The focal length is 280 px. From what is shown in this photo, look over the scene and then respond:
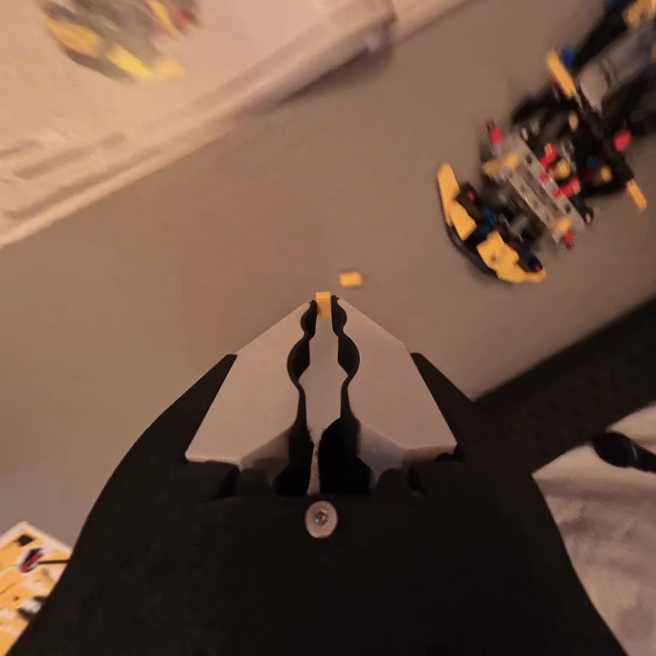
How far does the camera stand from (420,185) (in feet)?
0.643

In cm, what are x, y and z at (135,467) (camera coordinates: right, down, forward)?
(-4.3, 3.1, 6.1)

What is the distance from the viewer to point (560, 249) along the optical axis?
23.0cm

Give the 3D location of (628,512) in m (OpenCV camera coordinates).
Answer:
(0.254, 0.156, 0.233)

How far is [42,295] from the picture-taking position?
0.168 meters

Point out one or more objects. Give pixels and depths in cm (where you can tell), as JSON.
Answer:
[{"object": "small flat yellow lego tile", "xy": [323, 304]}, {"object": "grey counter", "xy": [177, 301], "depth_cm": 18.4}]

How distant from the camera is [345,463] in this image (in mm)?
222

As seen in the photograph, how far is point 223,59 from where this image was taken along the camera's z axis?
0.154 metres

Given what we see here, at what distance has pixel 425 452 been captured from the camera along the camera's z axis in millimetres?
65

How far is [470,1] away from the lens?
0.573 feet

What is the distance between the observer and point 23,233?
15.9 centimetres

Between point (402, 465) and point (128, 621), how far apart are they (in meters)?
0.053

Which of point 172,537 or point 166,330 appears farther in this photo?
point 166,330

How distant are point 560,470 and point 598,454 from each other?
36 millimetres

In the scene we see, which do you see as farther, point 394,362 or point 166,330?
point 166,330

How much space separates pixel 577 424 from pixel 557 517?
0.087 meters

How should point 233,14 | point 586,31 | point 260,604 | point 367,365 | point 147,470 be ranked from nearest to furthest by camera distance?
point 260,604, point 147,470, point 367,365, point 233,14, point 586,31

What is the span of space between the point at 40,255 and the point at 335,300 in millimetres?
179
